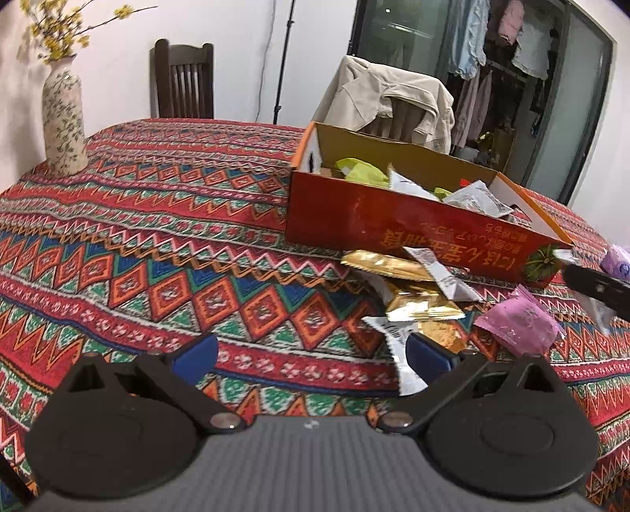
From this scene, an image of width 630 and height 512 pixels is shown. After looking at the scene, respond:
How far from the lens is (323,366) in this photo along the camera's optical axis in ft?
0.574

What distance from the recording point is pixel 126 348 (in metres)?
0.154

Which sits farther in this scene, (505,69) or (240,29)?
(505,69)

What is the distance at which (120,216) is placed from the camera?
265 mm

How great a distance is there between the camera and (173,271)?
0.216 meters

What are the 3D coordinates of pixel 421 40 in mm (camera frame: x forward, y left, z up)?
(1525, -767, 1555)

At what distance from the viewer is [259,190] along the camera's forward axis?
351 millimetres

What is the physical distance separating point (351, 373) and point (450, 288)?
97 millimetres

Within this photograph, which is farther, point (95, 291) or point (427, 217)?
point (427, 217)

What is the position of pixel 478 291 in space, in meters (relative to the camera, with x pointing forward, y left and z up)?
(0.259, -0.165, -0.029)

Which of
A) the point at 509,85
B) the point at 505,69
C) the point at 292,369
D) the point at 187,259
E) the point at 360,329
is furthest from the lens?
the point at 509,85

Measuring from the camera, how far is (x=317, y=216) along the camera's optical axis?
0.828 ft

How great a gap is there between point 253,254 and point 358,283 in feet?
0.304

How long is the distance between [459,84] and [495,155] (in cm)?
124.0

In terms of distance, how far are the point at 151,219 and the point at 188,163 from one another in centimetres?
16.8

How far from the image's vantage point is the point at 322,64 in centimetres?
153.4

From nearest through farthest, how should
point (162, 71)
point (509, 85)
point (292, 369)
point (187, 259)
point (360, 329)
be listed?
point (292, 369), point (360, 329), point (187, 259), point (162, 71), point (509, 85)

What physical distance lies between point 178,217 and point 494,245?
1.047 feet

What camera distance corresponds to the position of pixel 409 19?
142.3 centimetres

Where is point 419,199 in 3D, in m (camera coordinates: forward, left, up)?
(0.231, -0.089, 0.052)

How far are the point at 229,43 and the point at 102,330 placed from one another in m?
1.378

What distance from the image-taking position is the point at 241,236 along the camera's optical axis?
0.269 m

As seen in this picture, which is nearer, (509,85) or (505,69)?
(505,69)
